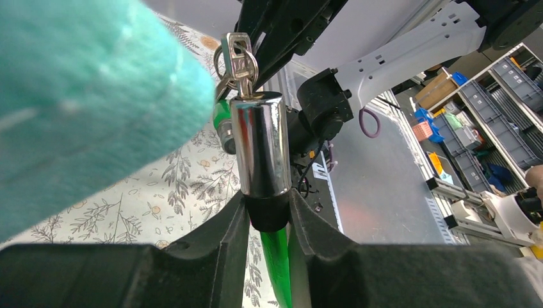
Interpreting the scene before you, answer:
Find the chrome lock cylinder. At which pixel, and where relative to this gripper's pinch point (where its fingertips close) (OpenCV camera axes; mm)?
(258, 147), offset (-3, -22, -47)

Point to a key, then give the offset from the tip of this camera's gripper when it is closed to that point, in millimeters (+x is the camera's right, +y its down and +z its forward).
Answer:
(238, 56), offset (-10, -54, -53)

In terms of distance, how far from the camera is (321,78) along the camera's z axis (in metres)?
0.428

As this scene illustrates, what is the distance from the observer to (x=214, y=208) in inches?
14.35

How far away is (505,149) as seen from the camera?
3.125m

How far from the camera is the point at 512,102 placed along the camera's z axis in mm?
3272

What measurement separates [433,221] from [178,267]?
74.8cm

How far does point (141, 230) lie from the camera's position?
0.986ft

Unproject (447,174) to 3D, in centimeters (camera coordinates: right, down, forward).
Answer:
(192.0, 18.9, 299.5)

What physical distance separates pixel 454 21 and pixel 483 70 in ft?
13.809

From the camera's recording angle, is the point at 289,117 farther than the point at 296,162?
Yes

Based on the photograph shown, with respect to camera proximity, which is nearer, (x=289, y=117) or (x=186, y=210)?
(x=186, y=210)

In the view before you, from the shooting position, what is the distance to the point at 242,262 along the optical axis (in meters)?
0.111

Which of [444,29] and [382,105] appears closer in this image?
[444,29]

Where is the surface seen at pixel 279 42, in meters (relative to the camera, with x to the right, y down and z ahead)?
(0.004, -0.073, 0.175)

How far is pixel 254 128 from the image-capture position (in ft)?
0.323

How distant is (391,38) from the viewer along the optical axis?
0.710m

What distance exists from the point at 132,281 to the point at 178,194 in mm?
333

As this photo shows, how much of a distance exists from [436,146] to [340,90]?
3731 mm
